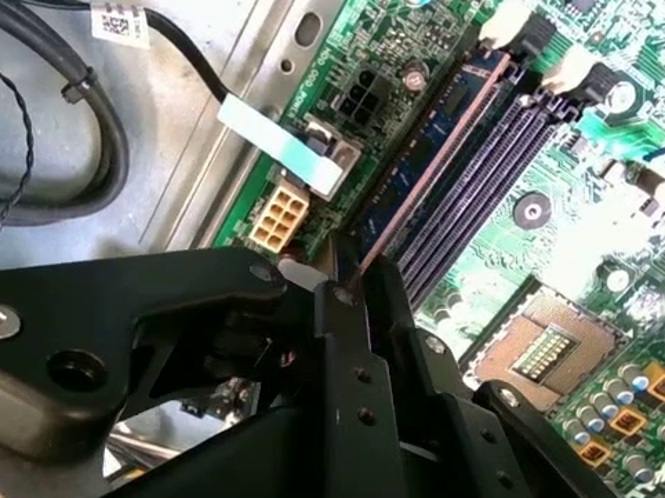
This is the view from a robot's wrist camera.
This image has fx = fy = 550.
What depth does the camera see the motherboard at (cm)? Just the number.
15
